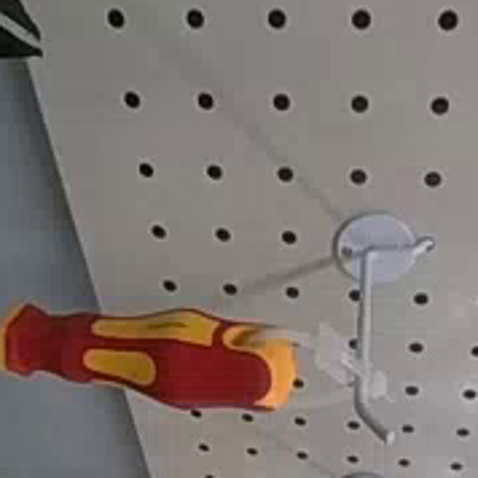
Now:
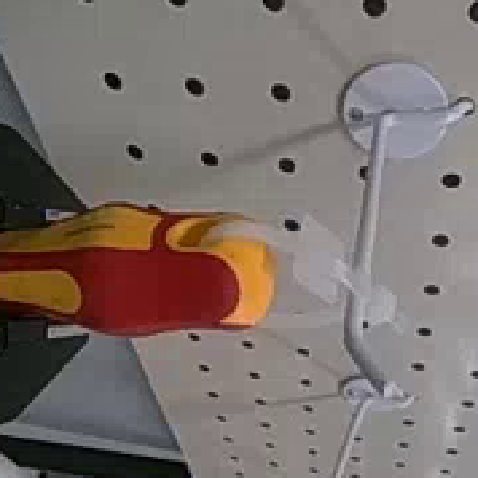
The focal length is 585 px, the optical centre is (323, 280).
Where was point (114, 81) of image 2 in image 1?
[159, 232]
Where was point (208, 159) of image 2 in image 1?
[229, 289]
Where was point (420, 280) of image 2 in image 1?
[402, 382]
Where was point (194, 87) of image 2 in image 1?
[222, 234]
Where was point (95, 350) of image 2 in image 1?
[104, 469]
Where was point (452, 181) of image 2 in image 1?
[422, 299]
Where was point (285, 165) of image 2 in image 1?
[291, 292]
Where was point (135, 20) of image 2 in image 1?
[182, 189]
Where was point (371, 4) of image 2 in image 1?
[357, 175]
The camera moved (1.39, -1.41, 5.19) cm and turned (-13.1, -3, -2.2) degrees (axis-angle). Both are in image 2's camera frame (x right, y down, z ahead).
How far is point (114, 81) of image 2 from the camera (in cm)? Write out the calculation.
Same point in image 1: (159, 232)
Lens distortion: small
Corrected for the turn = (159, 232) rotated by (13.1, 3, 2.2) degrees = (189, 88)
Parallax in x = 189 - 114 = 75 px
Pixels from centre = 189 - 323 = -134 px
Depth = (focal length · move right - pixels from centre · move ahead) / parallax = (585 · 1.39 - (-134) · 5.19) / 75 = (813.15 - (-695.46)) / 75 = 1508.61 / 75 = 20.1 cm
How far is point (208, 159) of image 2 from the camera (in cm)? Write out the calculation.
Same point in image 1: (229, 289)
Lens distortion: small
Corrected for the turn = (229, 289) rotated by (13.1, 3, 2.2) degrees = (261, 151)
Parallax in x = 261 - 208 = 53 px
Pixels from centre = 261 - 323 = -62 px
Depth = (focal length · move right - pixels from centre · move ahead) / parallax = (585 · 1.39 - (-62) · 5.19) / 53 = (813.15 - (-321.78)) / 53 = 1134.93 / 53 = 21.4 cm
